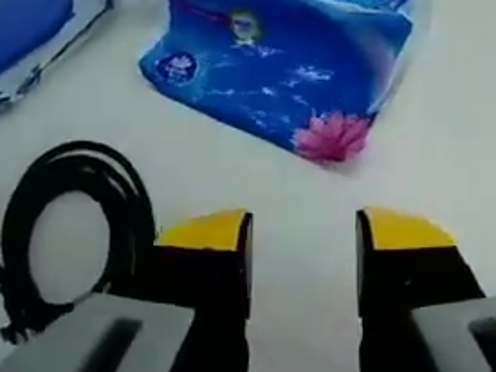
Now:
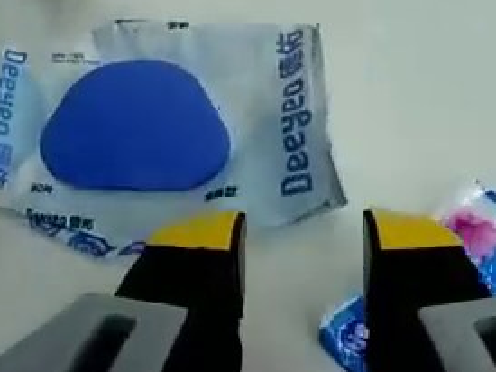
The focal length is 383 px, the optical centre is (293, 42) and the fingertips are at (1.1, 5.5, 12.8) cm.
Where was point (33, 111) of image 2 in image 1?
out of view
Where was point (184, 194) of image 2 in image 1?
[51, 38]
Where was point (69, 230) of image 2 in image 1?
out of view
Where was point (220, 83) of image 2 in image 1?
out of view
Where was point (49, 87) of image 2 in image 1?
out of view
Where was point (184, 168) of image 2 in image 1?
[48, 23]
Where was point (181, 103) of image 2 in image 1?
out of view
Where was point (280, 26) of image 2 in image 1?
out of view
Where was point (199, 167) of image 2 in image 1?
[56, 17]
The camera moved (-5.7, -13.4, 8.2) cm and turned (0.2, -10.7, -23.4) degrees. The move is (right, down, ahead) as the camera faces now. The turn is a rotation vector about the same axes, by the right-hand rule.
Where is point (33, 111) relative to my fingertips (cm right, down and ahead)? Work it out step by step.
Same point in image 1: out of view, so can't triangulate
Depth ≈ 19.4 cm
Right of the camera ≈ -16.1 cm
Down from the camera ≈ 4.2 cm
Offset = (right, down, depth) - fingertips = (-16.1, 4.2, 19.4) - (1.1, 5.5, 12.8) = (-17.2, -1.3, 6.6) cm
Between the fingers? no
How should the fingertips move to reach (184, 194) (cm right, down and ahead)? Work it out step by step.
Same point in image 1: (51, 38)
Lens distortion: too large to triangulate
Depth ≈ 17.0 cm
Right of the camera ≈ -5.2 cm
Down from the camera ≈ 7.4 cm
Offset = (right, down, depth) - fingertips = (-5.2, 7.4, 17.0) - (1.1, 5.5, 12.8) = (-6.3, 1.9, 4.2) cm
Between the fingers? no
